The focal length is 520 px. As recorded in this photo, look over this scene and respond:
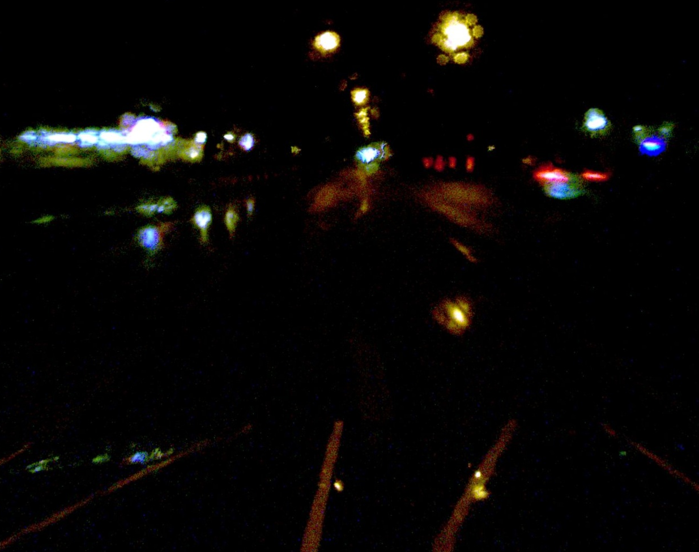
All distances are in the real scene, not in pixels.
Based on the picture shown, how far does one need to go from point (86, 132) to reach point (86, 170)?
15.2ft

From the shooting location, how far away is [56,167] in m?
34.0

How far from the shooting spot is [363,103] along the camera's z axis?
60537mm

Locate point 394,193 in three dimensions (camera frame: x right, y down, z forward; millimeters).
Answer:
(2232, -3899, 24667)

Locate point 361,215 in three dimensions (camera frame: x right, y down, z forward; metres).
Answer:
(0.38, -1.79, 15.51)

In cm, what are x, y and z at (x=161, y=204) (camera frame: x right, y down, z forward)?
(-667, -252, 1823)

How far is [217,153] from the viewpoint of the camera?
105 feet

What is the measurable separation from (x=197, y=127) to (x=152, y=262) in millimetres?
29960

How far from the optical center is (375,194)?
2489 cm

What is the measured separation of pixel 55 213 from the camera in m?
16.8

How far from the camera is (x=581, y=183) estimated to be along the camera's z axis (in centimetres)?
1417

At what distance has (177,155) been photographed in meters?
36.4

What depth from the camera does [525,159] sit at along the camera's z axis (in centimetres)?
4757

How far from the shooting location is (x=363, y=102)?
60.3 metres
